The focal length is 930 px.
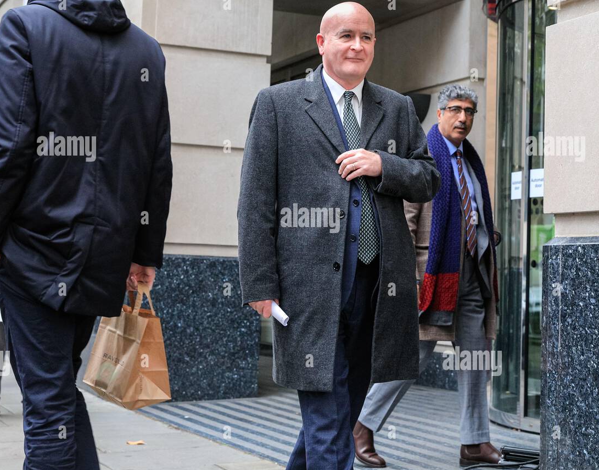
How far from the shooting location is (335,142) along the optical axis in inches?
140

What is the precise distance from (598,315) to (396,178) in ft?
3.71

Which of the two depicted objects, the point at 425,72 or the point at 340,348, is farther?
the point at 425,72

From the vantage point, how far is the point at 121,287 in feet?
11.5

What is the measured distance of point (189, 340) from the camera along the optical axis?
785cm

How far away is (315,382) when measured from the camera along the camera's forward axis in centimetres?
337

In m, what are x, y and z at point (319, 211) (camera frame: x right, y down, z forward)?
(0.08, -0.09, 3.48)

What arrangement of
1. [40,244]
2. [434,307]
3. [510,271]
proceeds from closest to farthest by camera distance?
1. [40,244]
2. [434,307]
3. [510,271]

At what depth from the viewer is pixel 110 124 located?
3499mm

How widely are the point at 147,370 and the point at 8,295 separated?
66 centimetres

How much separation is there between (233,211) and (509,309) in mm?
2551

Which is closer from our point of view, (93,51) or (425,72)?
(93,51)

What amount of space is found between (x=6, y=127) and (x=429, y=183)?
1610mm

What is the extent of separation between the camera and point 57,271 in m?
3.35

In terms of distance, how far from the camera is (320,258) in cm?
343

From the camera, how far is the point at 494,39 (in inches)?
352

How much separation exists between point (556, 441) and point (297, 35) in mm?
7553

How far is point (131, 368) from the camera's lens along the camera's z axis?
12.2 feet

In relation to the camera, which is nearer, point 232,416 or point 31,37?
point 31,37

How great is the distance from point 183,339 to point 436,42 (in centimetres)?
393

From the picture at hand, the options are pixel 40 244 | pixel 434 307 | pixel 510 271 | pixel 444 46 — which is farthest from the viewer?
pixel 444 46

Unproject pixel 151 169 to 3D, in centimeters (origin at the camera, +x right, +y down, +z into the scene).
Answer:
(-58, -26, 367)

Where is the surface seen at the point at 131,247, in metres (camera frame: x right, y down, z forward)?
(-0.64, 0.05, 3.55)
